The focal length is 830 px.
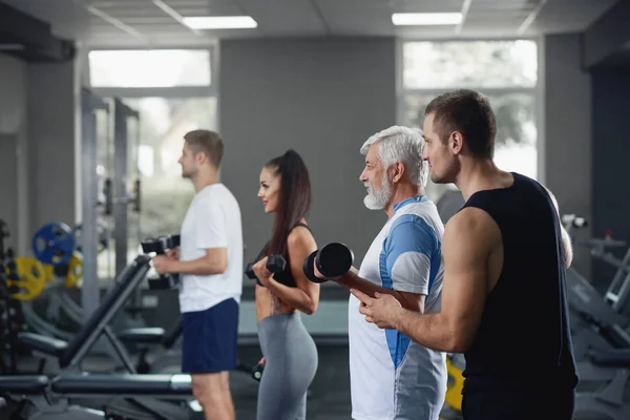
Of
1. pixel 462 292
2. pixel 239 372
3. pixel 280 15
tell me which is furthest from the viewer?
pixel 280 15

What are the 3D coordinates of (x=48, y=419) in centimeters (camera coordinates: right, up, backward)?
(-115, -91, -357)

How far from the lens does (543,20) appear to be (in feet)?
23.0

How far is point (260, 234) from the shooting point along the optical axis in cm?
783

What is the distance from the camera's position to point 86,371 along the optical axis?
5.56 m

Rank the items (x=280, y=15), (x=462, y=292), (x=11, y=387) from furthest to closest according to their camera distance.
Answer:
1. (x=280, y=15)
2. (x=11, y=387)
3. (x=462, y=292)

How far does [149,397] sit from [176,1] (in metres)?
3.46

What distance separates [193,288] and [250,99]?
204 inches

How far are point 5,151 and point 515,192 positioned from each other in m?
6.76

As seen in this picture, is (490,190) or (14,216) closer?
(490,190)

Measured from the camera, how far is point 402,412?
5.51 feet

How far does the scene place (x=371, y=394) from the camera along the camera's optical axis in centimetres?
170

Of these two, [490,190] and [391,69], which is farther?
[391,69]

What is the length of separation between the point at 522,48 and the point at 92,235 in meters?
4.68

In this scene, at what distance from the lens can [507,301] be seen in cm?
140

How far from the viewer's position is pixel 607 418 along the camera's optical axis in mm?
4133

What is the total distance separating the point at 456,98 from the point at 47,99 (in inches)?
275

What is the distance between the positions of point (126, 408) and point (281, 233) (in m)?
1.78

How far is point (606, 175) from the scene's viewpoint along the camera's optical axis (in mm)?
7645

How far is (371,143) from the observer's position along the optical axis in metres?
1.82

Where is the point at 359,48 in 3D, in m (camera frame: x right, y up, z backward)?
(0.42, 1.53, -7.83)

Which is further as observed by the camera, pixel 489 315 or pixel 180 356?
pixel 180 356

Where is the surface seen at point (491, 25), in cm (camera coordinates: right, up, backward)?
(156, 162, -728)
